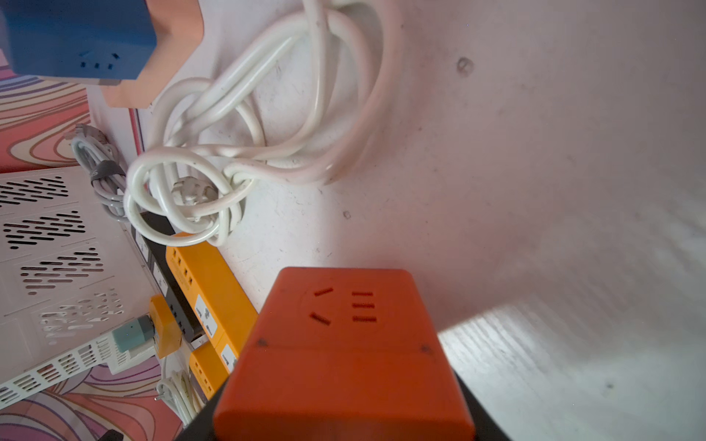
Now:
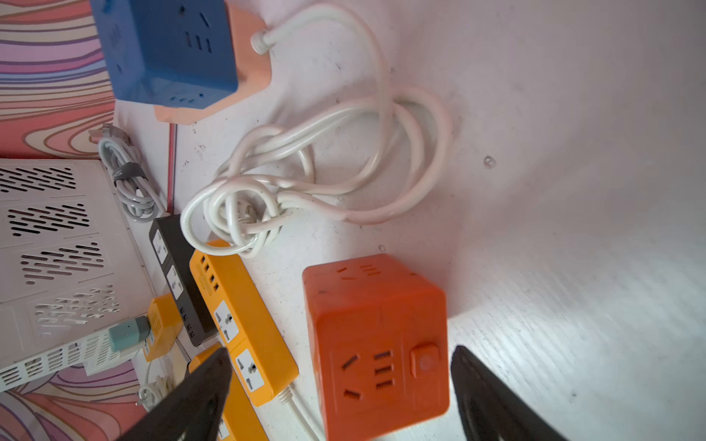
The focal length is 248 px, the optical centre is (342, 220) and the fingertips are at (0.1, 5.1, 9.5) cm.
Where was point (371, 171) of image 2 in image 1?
[317, 115]
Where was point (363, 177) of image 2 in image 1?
[311, 126]
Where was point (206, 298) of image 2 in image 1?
[185, 293]
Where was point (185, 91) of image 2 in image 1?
[92, 52]
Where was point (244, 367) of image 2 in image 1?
[229, 362]
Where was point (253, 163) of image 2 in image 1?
[188, 131]
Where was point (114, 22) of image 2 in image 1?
out of view
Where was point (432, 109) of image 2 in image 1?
[374, 5]
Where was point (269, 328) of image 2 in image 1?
[252, 319]
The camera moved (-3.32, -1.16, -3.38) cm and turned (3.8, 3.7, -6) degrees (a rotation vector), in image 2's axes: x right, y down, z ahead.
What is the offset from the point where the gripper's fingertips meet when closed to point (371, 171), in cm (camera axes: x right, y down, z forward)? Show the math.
In image 1: (317, 115)
Lens distortion: small
With the camera's turn undone = (317, 115) rotated by (-3.8, -3.7, 6) degrees = (312, 130)
Parallax in x = 312 - 371 = -59 px
Pixels from centre = 312 - 342 = -30 px
Depth = (focal length * move right - pixels from centre * move ahead) / parallax = (248 * (-3.32) - (-30) * (-3.38)) / (-59) = (-823.36 - 101.4) / (-59) = -924.76 / (-59) = 15.7 cm
Right of the camera: about 1.8 cm
Down from the camera: about -2.9 cm
Offset = (right, down, depth) - fingertips = (1.8, -2.9, 15.7) - (0.1, 5.1, 9.5) = (1.7, -8.0, 6.2) cm
If I closed now, would that point be between the fingertips? no
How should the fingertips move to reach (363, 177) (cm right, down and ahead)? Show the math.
In image 1: (311, 126)
Lens distortion: small
With the camera's turn undone = (311, 126) rotated by (-3.8, -3.7, 6) degrees = (305, 140)
Parallax in x = 305 - 363 = -58 px
Pixels from centre = 305 - 342 = -37 px
Depth = (focal length * move right - pixels from centre * move ahead) / parallax = (248 * (-3.32) - (-37) * (-3.38)) / (-58) = (-823.36 - 125.06) / (-58) = -948.42 / (-58) = 16.4 cm
Right of the camera: about 1.4 cm
Down from the camera: about -2.6 cm
Offset = (right, down, depth) - fingertips = (1.4, -2.6, 16.4) - (0.1, 5.1, 9.5) = (1.3, -7.7, 6.9) cm
If I closed now, would that point be between the fingertips? no
